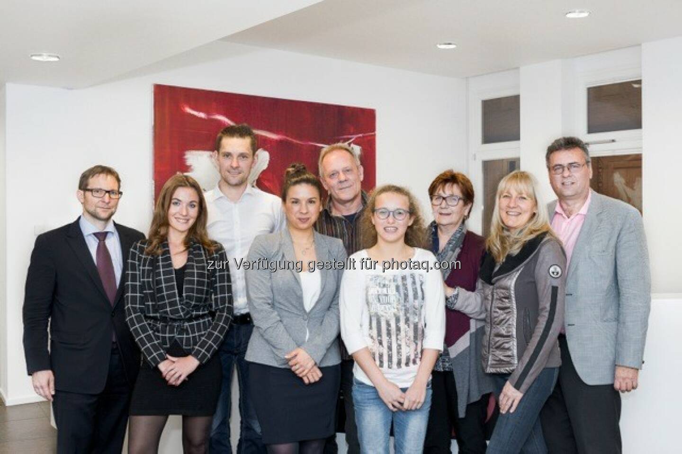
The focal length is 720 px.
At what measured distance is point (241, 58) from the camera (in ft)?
22.4

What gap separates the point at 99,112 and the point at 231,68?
52.3 inches

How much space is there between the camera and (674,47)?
653cm

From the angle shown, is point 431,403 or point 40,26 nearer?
point 431,403

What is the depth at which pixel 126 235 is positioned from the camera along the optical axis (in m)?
3.40

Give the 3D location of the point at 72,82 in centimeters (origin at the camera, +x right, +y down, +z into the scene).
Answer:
(-213, -114, 571)

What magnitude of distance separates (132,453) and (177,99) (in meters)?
3.98

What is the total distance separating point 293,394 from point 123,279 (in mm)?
941

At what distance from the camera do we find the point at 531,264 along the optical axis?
297cm

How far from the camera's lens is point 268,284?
3.15m

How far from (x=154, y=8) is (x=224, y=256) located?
4.43 ft

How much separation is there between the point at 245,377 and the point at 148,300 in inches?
25.3

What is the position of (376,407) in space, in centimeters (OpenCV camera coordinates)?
(15, 76, 305)

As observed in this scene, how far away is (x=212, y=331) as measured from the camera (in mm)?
3195

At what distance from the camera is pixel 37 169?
19.4ft

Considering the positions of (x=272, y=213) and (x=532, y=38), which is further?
(x=532, y=38)

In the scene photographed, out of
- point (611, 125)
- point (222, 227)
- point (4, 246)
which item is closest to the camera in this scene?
point (222, 227)

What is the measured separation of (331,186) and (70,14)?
1.67 meters

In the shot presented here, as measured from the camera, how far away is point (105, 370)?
3.22 meters

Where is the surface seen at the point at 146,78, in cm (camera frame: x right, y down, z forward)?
(-170, -130, 632)

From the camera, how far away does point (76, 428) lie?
126 inches

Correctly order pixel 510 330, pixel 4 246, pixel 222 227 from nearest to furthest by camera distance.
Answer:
pixel 510 330, pixel 222 227, pixel 4 246

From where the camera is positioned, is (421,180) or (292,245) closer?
(292,245)
